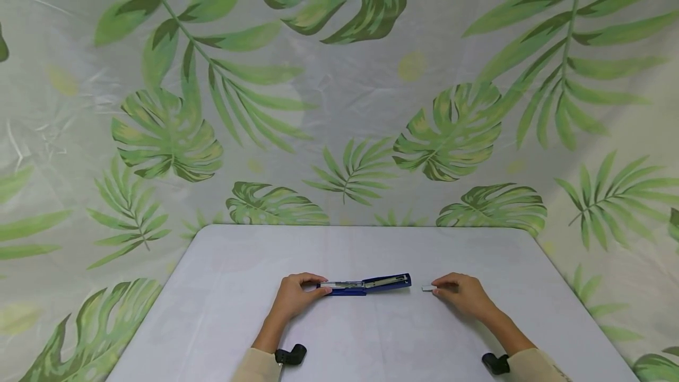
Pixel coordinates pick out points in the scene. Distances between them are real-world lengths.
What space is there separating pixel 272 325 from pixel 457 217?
580mm

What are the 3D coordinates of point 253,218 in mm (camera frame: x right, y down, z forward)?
(-250, 87, 787)

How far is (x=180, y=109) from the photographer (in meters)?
0.518

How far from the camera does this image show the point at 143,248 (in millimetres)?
569

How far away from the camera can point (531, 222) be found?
0.738m

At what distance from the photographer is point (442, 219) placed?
2.493 feet

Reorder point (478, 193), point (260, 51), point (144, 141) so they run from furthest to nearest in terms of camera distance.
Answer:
point (478, 193)
point (144, 141)
point (260, 51)

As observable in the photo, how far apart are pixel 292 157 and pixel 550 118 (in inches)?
21.28

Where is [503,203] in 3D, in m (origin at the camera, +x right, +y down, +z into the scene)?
(0.461, 0.032, 0.703)

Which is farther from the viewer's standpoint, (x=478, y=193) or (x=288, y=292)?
(x=478, y=193)

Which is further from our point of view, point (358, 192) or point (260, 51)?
point (358, 192)

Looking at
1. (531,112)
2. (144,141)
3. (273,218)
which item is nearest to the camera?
(531,112)

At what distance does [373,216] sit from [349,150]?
0.869 ft

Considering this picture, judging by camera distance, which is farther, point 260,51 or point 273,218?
point 273,218

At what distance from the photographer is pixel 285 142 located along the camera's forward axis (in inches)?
22.52

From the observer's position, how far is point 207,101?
528 millimetres

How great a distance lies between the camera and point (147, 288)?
57.5 centimetres

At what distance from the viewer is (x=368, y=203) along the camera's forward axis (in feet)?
2.342

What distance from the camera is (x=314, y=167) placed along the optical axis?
61.5 cm

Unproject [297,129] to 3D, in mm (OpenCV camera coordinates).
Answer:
(-80, -148, 547)

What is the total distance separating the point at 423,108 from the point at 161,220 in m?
0.655

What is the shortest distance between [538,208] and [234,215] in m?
0.867

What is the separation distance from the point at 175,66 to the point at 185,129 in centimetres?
13.8
